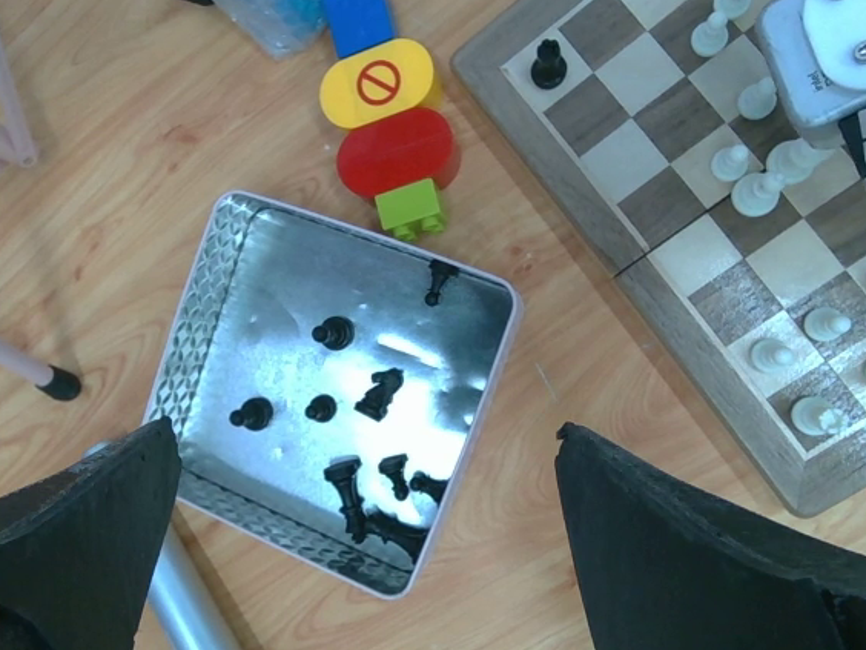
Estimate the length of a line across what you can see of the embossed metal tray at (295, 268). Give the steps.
True span ≈ 18.0 cm
Edge pixels: (170, 338), (470, 447)
Span in pixels = sqrt((470 - 170)^2 + (447 - 338)^2) = 319 px
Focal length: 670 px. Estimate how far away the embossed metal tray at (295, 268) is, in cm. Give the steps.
Depth = focal length * true span / span in pixels = 670 * 18.0 / 319 = 37.8 cm
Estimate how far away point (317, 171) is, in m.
0.394
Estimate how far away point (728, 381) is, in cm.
31.3
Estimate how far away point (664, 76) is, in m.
0.320
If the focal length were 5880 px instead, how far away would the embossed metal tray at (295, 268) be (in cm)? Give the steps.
Depth = focal length * true span / span in pixels = 5880 * 18.0 / 319 = 331.8 cm
